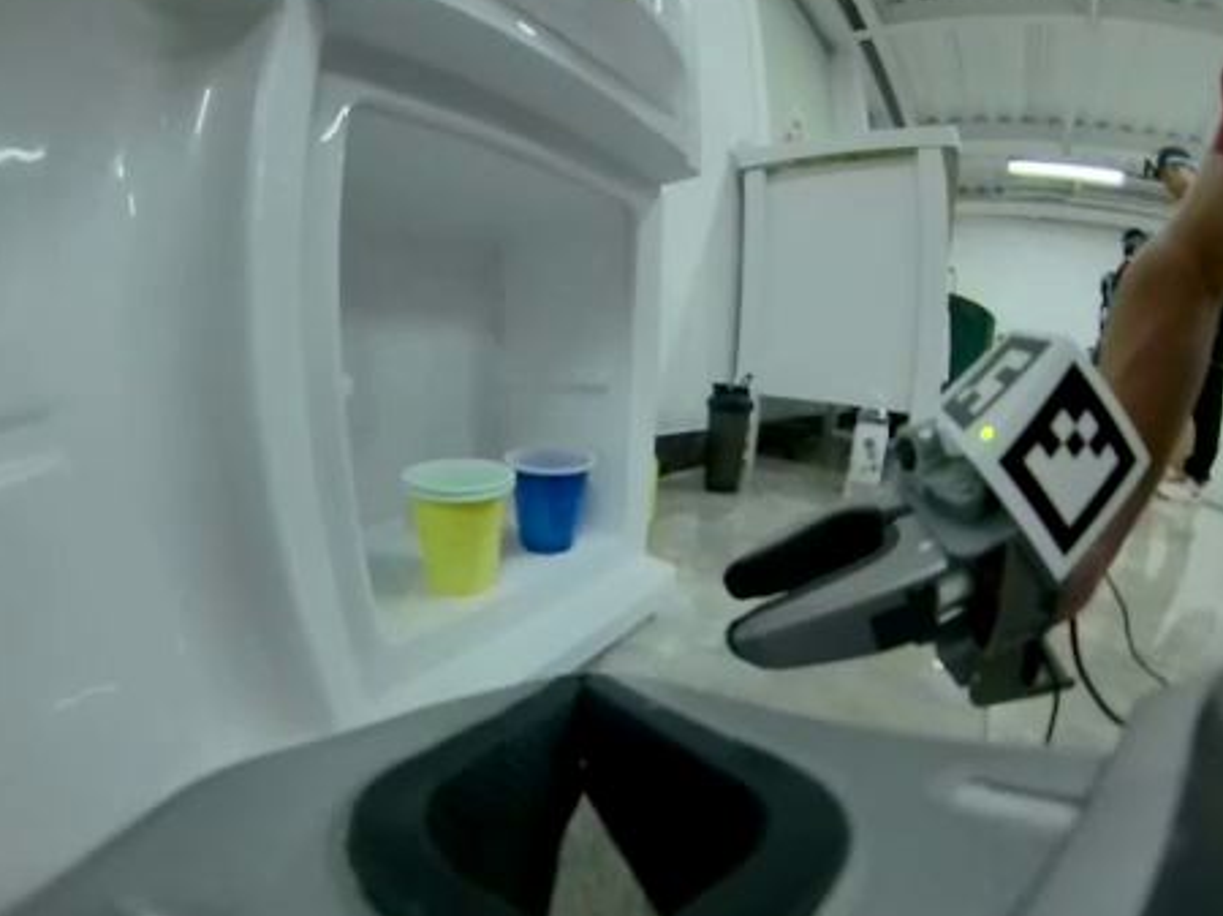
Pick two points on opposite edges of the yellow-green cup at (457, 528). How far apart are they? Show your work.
True size ~ 5.8 cm
Opposite edges: (417, 528), (504, 528)
Apparent size = 504 - 417 = 87 px
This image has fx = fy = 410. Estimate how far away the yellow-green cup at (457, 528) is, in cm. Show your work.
Distance = focal length * true size / apparent size = 410 * 5.8 / 87 = 27.3 cm
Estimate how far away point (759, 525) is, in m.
0.611
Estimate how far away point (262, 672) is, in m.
0.138
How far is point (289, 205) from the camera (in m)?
0.123
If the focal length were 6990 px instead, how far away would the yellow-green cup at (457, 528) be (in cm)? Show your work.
Distance = focal length * true size / apparent size = 6990 * 5.8 / 87 = 466.0 cm
